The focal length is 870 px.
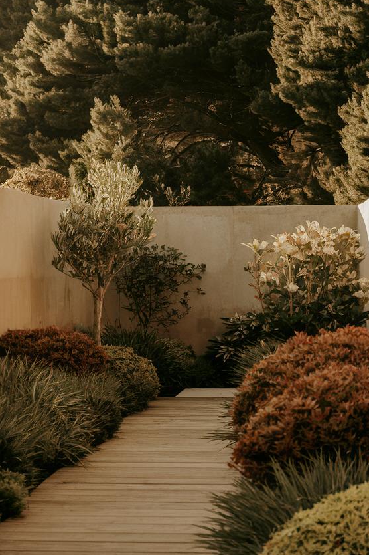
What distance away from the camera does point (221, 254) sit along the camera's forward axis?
1191 cm

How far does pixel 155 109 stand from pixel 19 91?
363 centimetres

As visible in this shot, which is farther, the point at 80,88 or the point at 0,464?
the point at 80,88

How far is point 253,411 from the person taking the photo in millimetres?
5398

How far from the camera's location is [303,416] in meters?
4.23

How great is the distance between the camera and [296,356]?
5691 mm

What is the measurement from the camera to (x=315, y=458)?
4.05m

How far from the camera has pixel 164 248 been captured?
468 inches

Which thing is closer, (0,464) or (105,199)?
(0,464)

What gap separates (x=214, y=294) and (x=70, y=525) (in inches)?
288

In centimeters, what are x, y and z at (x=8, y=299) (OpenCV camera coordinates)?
(-165, 20, 819)

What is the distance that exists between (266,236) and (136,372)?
362cm

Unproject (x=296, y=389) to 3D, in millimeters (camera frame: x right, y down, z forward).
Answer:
(581, 581, 4550)

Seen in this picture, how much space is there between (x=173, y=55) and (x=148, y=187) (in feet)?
9.36

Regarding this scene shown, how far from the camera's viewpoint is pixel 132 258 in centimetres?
1112

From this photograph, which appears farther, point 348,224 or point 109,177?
point 348,224

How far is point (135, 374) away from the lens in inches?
353

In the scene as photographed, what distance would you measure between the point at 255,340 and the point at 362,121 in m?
6.37

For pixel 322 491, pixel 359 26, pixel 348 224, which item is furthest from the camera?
pixel 359 26

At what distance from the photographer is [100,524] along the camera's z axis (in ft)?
15.7

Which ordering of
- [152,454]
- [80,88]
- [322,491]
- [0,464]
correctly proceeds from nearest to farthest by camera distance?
[322,491] < [0,464] < [152,454] < [80,88]

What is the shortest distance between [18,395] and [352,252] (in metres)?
4.41

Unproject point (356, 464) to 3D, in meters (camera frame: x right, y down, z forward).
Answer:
(0.81, 0.87, 4.12)
